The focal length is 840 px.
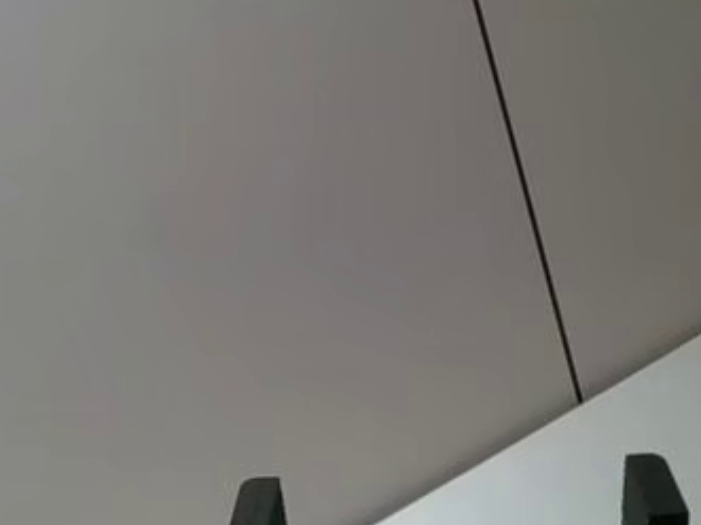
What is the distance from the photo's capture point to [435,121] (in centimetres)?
51.3

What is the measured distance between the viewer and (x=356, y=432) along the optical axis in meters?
0.536

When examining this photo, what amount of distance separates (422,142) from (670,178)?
0.203 m

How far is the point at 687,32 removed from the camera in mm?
569

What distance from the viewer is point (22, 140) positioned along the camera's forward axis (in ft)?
1.416

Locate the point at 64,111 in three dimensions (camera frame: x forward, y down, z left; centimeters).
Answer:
(43.6, -7.8, 14.6)

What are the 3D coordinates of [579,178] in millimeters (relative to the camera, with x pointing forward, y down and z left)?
(560, -57, -157)

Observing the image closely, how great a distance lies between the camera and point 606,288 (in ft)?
1.926

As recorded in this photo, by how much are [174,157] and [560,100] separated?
25.4cm

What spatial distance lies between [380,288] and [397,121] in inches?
4.08

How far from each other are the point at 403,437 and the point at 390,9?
0.887 ft

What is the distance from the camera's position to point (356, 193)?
0.503 m

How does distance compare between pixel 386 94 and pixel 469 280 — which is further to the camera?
pixel 469 280

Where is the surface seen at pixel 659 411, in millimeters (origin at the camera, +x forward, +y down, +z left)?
(552, 100, -208)

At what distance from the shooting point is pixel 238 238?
48.3 cm

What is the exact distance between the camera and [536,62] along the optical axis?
1.740 ft

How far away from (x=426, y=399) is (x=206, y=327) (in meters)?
0.155

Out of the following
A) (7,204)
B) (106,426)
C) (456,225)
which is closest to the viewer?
(7,204)

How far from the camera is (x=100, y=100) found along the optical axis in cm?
44.1

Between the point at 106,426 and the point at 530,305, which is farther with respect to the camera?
the point at 530,305

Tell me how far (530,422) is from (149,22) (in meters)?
0.362

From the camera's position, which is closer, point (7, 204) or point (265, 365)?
point (7, 204)

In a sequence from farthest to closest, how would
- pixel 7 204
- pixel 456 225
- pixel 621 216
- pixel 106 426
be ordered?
pixel 621 216, pixel 456 225, pixel 106 426, pixel 7 204
